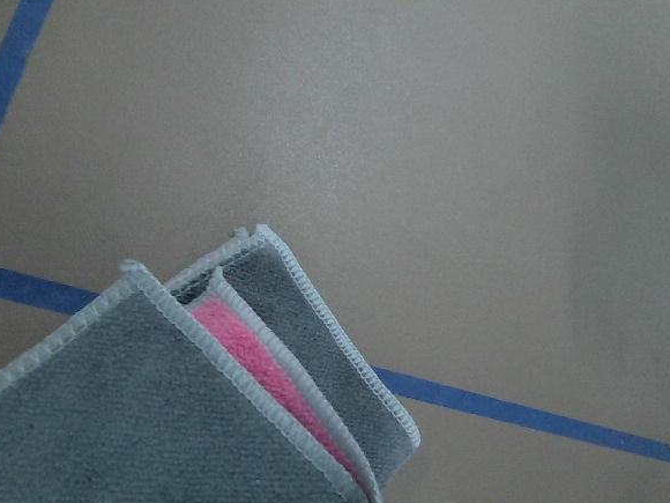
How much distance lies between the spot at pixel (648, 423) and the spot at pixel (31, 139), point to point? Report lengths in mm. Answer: 340
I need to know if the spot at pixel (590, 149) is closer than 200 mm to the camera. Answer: No
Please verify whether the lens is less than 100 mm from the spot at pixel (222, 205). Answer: No
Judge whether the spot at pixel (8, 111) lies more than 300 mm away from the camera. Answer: No
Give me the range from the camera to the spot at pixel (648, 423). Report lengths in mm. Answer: 303
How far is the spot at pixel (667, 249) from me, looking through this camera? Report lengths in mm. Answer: 341
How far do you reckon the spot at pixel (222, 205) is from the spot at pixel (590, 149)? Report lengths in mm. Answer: 234
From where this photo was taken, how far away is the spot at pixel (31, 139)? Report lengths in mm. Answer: 201
